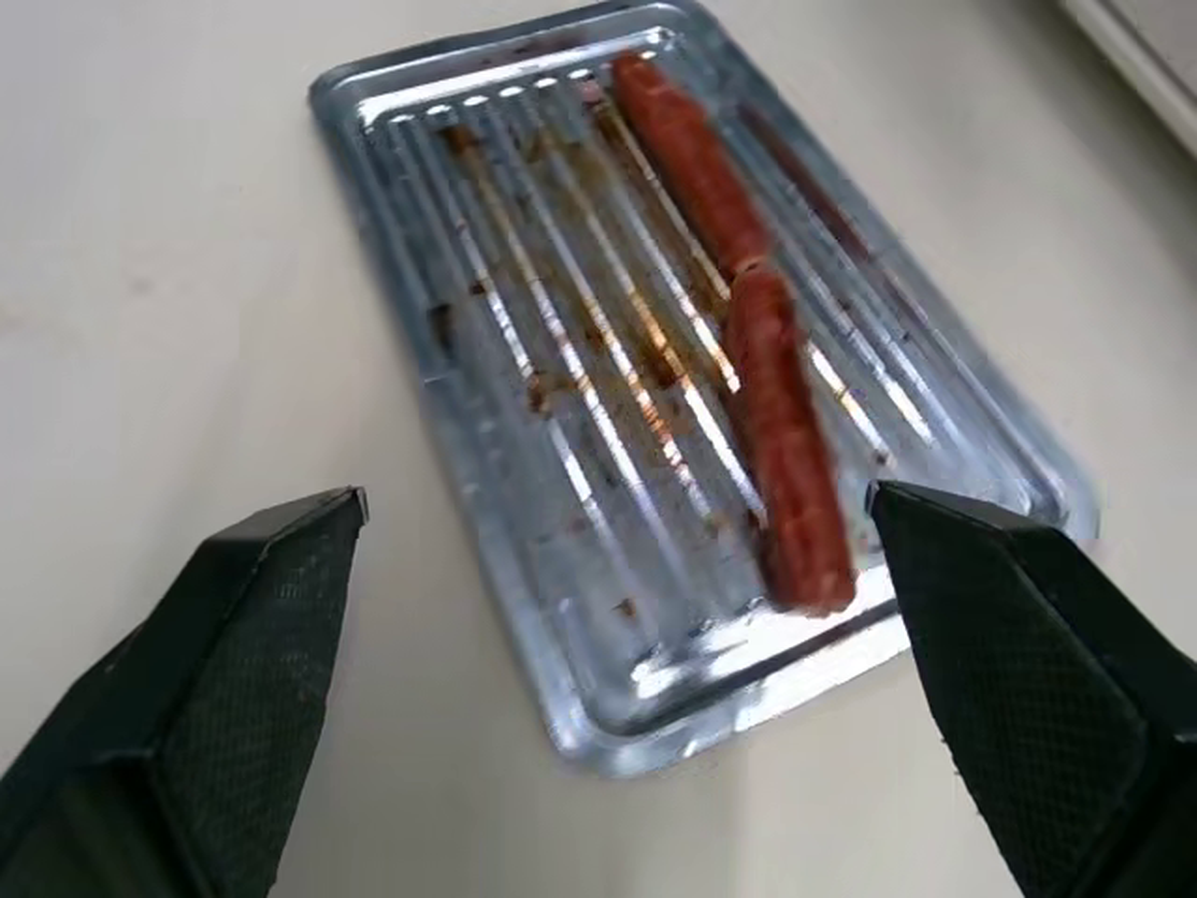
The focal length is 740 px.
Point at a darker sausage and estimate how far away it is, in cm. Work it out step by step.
Pixel: (784, 431)
Edge pixels: (747, 450), (820, 434)
Size in the image = √((820 − 747)² + (450 − 434)²) = 75 px
Actual size ≈ 1.7 cm
Depth = focal length × actual size ÷ size in the image = 740 × 1.7 ÷ 75 = 16.8 cm
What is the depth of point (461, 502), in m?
0.179
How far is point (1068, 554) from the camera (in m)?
0.070
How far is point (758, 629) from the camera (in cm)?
16.4
